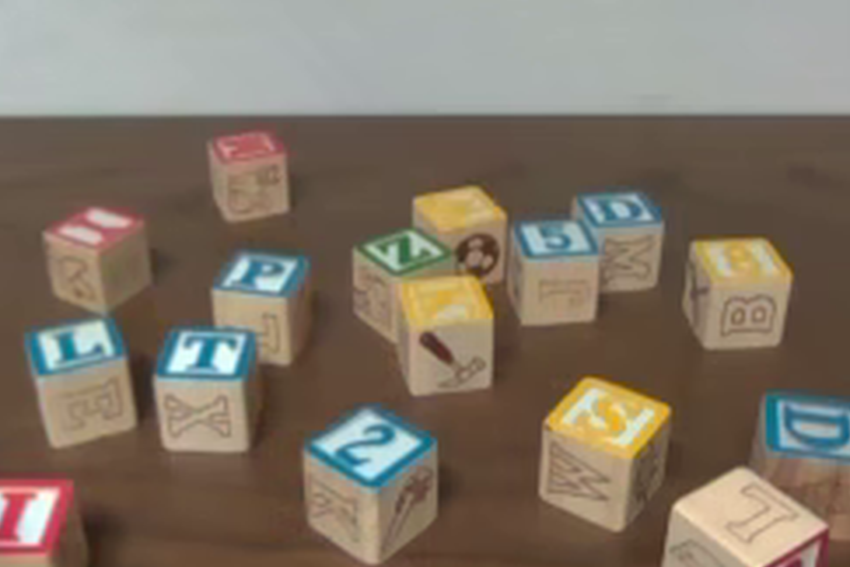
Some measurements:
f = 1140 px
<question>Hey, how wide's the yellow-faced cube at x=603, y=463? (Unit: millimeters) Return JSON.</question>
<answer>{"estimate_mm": 40}</answer>
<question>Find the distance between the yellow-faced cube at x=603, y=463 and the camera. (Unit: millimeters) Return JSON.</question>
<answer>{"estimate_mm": 338}</answer>
